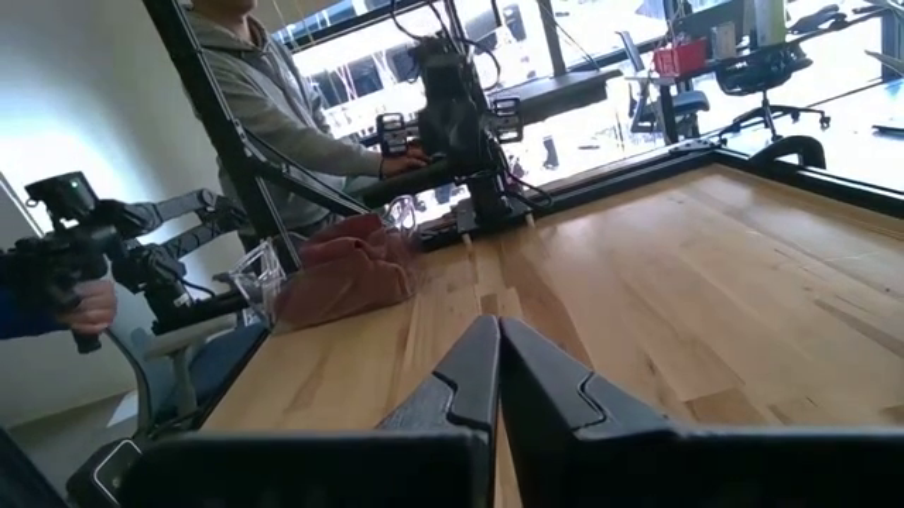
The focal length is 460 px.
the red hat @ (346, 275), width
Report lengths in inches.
7 in
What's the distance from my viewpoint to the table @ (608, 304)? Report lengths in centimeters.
44 cm
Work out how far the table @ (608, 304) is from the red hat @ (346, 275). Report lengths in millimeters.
340 mm
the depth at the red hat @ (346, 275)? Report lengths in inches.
24 in
